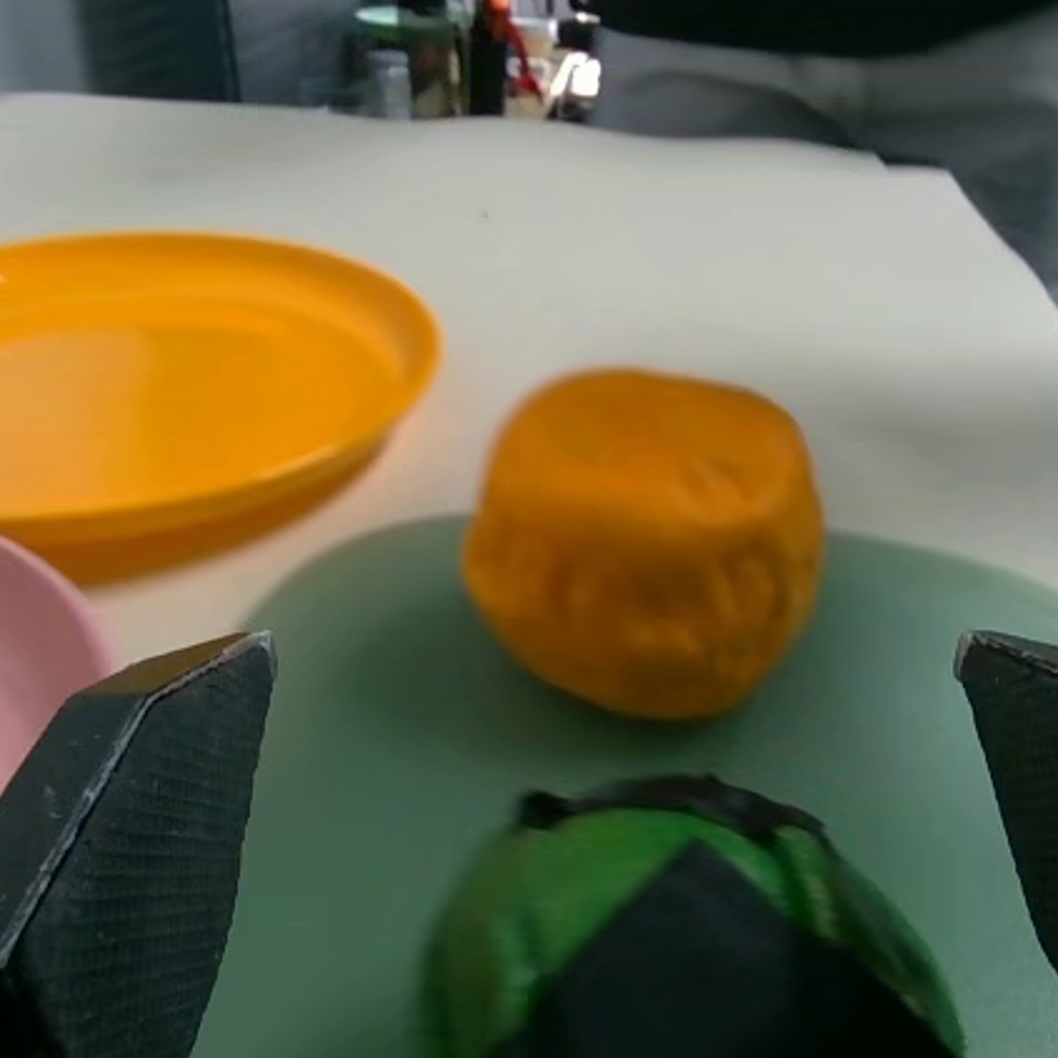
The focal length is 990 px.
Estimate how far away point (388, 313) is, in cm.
33.8
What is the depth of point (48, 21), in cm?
98.0
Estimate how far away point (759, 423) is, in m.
0.190
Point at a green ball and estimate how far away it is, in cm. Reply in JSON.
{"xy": [689, 979], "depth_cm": 9.5}
